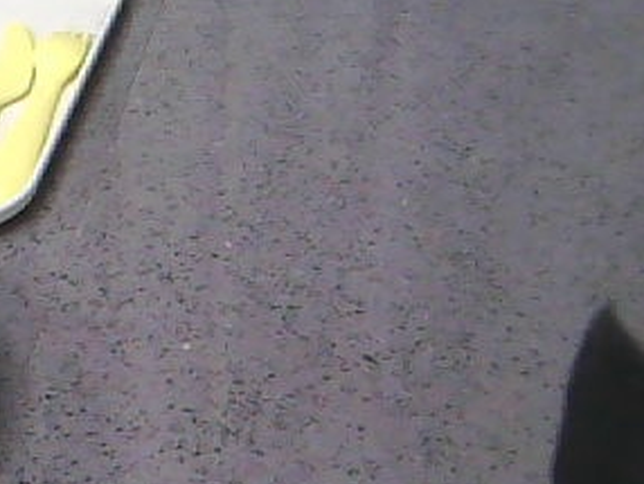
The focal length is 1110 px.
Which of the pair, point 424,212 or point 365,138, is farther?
point 365,138

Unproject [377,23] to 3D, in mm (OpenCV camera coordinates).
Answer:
(31, -122, 620)

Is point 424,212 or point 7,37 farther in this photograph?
point 7,37

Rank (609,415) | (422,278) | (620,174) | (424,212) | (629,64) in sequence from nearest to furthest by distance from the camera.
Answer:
(609,415), (422,278), (424,212), (620,174), (629,64)

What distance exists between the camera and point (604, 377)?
0.369ft

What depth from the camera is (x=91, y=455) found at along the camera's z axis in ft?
1.210

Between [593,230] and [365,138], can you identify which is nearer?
[593,230]

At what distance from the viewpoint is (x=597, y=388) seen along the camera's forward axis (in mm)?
111

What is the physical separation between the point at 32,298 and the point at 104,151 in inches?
3.98

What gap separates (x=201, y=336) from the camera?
1.367 feet

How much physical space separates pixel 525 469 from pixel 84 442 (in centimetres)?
14.6

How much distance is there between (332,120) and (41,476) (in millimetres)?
245

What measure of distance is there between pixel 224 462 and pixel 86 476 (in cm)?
4.5

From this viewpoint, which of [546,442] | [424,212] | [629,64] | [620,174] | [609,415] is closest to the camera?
[609,415]

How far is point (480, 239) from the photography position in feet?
1.575

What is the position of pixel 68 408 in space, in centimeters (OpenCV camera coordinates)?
(-8.8, 5.8, 38.3)

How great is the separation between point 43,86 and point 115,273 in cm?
13.2

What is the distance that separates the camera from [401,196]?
497mm

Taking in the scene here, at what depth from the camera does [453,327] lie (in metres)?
0.435

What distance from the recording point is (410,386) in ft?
1.345

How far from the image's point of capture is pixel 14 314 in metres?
0.416

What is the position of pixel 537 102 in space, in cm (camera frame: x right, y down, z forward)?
(10.6, -7.0, 57.1)

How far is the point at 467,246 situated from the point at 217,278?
107mm
